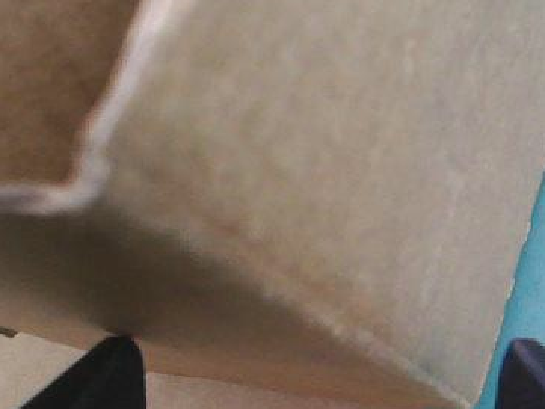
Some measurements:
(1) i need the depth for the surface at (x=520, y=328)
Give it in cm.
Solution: Approximately 21.3 centimeters.
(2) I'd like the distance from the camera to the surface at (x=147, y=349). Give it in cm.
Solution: Approximately 15.4 centimeters.
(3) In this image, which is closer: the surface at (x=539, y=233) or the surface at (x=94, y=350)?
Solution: The surface at (x=94, y=350).
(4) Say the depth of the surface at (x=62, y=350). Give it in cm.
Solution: Approximately 25.7 centimeters.
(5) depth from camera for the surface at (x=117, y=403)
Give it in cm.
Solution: Approximately 10.8 centimeters.
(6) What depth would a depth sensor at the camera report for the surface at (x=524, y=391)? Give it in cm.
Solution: Approximately 10.5 centimeters.
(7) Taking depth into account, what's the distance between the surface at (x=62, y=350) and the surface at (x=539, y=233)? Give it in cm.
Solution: Approximately 16.0 centimeters.
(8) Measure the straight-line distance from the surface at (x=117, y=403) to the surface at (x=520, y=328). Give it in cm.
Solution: Approximately 14.1 centimeters.
